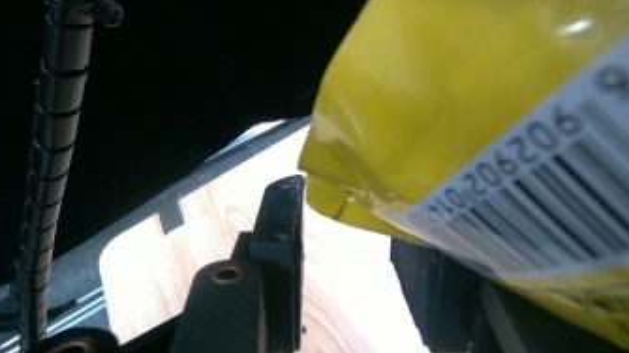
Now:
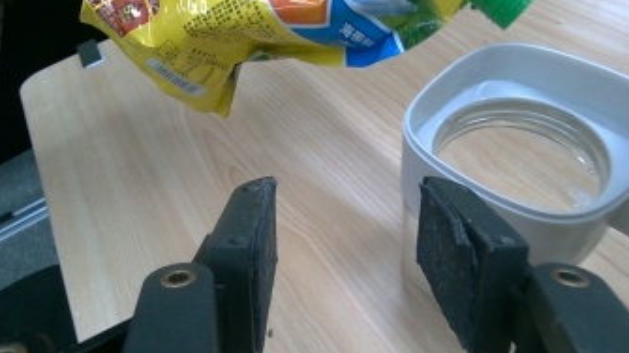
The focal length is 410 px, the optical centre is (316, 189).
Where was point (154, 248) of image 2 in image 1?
out of view
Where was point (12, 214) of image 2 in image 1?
[75, 302]
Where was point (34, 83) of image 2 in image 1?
[111, 252]
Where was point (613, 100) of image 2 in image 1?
out of view
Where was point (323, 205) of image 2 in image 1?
out of view
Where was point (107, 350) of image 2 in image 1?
on the gripper
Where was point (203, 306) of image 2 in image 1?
on the gripper
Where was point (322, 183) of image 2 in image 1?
out of view
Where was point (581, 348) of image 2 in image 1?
on the gripper
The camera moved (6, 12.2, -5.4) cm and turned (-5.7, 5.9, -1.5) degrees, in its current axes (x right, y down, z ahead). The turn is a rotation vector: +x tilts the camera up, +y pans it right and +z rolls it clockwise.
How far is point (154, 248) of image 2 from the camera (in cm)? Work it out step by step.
Match in image 1: out of view, so can't triangulate
Estimated depth ~ 25.9 cm
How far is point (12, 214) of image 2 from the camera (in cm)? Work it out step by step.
Match in image 1: (75, 302)
Lens distortion: small
Without the rotation = (75, 302) rotated by (5.7, -5.9, 1.5) degrees = (18, 258)
Parallax in y = 258 - 214 = 44 px
Pixels from centre = 258 - 189 = 69 px
Depth = (focal length * move down - pixels from centre * move ahead) / parallax = (410 * 12.2 - 69 * (-5.4)) / 44 = (5002 - (-372.6)) / 44 = 5374.6 / 44 = 122.2 cm
